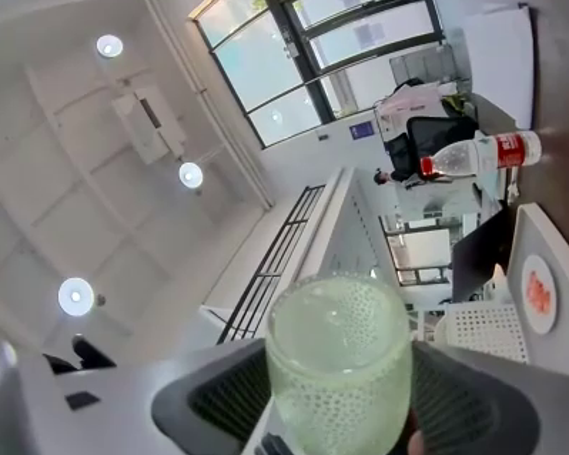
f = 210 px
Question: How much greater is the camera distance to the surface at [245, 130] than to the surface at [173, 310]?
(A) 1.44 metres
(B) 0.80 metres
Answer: (B) 0.80 metres

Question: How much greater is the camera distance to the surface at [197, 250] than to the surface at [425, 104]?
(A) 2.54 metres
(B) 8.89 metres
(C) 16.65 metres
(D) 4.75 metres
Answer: (A) 2.54 metres

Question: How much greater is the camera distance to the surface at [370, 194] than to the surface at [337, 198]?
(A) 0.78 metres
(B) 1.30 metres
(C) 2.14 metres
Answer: (A) 0.78 metres

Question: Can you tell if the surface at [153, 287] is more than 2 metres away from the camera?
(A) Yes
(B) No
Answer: (A) Yes

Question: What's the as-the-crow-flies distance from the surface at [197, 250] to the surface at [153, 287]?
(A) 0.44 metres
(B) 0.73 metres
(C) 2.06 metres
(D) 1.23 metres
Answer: (D) 1.23 metres

